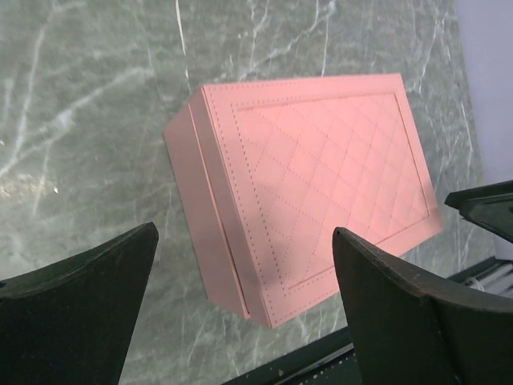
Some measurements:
Along the tool axis, the box @ <280, 162> sits beyond the tool tip by 8.5 cm.
Relative to the gripper, the box @ <280, 162> is on the right.
